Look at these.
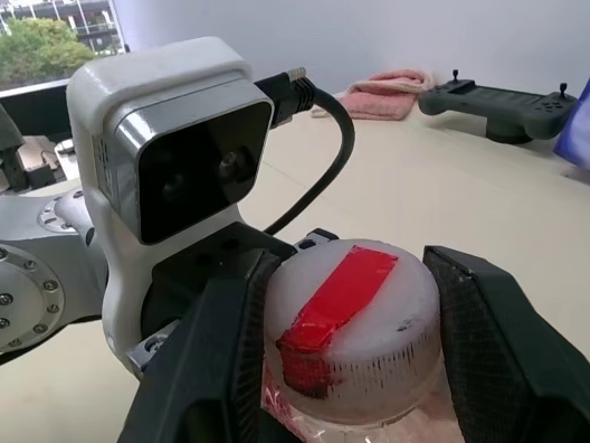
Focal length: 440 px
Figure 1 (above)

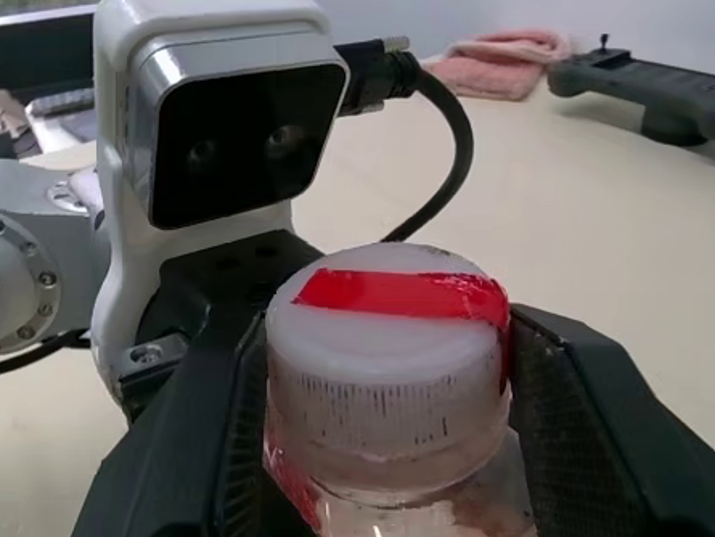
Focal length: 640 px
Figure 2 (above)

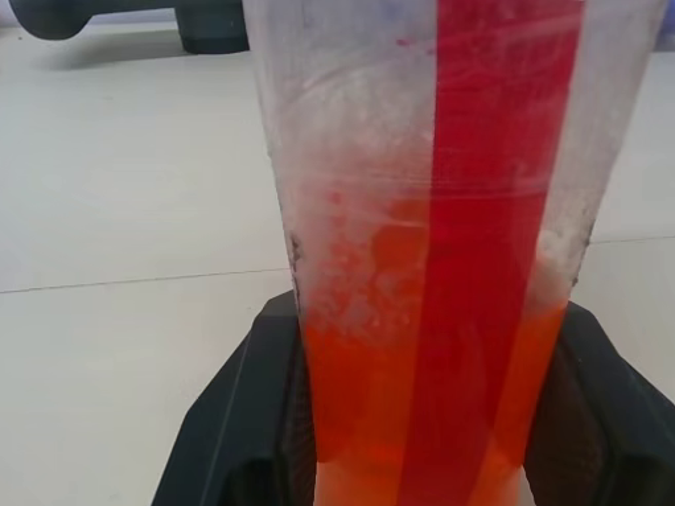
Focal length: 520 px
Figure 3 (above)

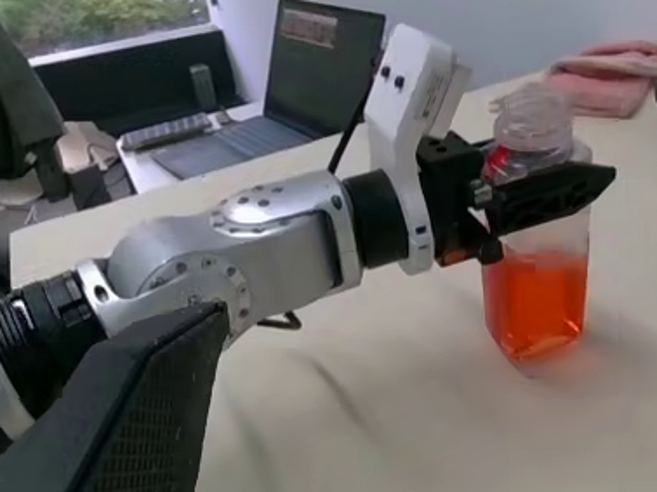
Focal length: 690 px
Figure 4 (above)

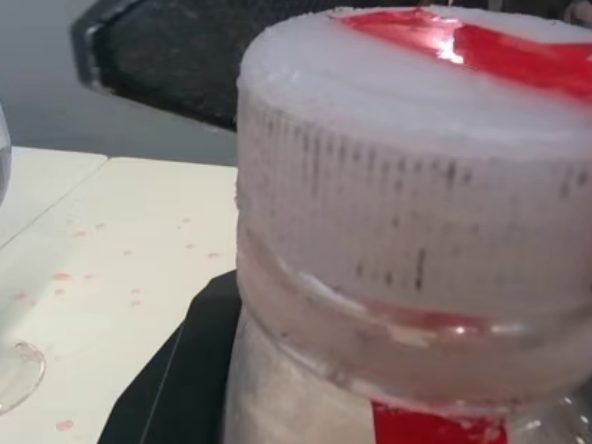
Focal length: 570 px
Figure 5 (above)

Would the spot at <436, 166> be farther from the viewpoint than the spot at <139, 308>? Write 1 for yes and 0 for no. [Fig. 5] 0
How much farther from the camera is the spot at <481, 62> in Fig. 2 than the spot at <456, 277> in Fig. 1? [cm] 69.1 centimetres
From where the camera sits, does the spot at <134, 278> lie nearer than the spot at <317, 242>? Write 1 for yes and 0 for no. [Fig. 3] 0
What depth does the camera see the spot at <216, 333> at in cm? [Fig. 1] 6.6 centimetres
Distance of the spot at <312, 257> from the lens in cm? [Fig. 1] 10.2 centimetres
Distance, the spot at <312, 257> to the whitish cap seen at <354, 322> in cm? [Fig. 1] 2.4 centimetres
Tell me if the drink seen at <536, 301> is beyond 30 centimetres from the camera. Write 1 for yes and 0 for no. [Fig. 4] 1
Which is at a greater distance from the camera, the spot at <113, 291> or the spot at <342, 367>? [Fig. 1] The spot at <113, 291>
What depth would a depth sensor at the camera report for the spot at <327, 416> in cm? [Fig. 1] 8.5 centimetres
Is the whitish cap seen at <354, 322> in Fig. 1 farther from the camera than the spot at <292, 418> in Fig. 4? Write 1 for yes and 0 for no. 0
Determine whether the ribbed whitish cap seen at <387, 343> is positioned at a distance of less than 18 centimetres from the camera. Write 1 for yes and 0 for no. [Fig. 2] 1
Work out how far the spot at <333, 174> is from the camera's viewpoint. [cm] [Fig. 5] 6.2 centimetres
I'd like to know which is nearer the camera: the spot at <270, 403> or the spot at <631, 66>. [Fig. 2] The spot at <270, 403>
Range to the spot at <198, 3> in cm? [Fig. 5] 7.0 centimetres
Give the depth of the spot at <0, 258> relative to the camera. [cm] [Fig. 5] 41.3 centimetres
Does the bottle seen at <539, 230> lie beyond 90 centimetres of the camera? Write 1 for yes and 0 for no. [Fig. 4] 0
